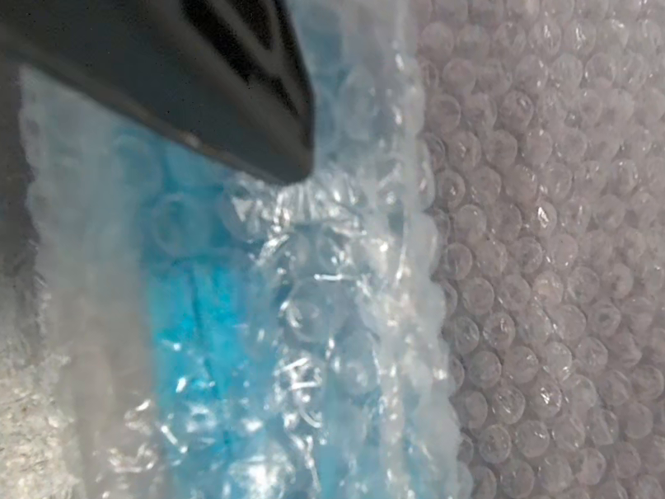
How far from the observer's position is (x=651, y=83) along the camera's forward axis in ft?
0.517

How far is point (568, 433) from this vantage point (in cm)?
14.2

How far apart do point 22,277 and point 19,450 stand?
0.038 metres

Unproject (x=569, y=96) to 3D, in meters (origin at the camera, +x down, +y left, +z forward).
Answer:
(-0.041, -0.070, 0.157)

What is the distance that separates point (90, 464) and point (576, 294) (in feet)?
0.432

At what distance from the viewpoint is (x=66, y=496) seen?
14.2 cm

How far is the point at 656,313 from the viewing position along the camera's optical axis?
14.7cm

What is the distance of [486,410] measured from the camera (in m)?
0.143

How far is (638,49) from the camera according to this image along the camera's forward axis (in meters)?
0.159

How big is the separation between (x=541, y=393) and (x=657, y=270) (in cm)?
4.9

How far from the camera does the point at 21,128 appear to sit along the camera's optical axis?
0.510 feet

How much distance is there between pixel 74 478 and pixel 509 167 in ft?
0.438

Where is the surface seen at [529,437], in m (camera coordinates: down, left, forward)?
(0.049, -0.055, 0.142)

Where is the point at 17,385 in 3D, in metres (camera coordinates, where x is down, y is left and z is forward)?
(0.031, 0.072, 0.146)

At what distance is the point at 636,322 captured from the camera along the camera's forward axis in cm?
14.7

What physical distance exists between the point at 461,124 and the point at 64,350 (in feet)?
0.375

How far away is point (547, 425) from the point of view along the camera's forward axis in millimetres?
143
